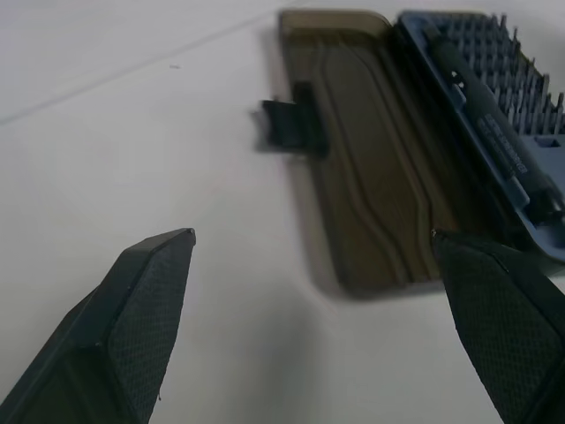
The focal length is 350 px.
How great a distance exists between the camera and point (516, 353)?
0.064 metres

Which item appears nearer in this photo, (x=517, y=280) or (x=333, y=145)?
(x=517, y=280)

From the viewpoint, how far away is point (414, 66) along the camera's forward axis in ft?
0.734

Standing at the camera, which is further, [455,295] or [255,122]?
[255,122]

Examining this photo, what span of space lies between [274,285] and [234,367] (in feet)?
0.116

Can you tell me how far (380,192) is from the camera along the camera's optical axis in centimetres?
17.3

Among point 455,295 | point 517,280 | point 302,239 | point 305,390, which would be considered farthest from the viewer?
point 302,239

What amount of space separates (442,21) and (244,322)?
0.805 feet

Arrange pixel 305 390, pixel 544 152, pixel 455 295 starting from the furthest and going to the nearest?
pixel 544 152, pixel 305 390, pixel 455 295

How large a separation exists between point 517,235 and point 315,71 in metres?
0.147

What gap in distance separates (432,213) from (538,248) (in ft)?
0.150

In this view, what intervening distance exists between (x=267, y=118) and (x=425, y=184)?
0.297 ft

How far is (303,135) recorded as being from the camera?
18.7 cm

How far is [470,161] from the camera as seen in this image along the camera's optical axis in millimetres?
179

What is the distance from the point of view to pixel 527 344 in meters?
0.062

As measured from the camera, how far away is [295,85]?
208 millimetres

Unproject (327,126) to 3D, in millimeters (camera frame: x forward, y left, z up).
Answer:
(193, -25, 48)

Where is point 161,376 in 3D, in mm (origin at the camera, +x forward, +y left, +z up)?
(74, 26, -35)

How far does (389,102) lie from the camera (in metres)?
0.212

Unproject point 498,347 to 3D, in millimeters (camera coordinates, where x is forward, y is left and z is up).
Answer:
(70, -44, -27)

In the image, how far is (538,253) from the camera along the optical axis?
0.150 m

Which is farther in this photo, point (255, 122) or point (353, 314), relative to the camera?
point (255, 122)
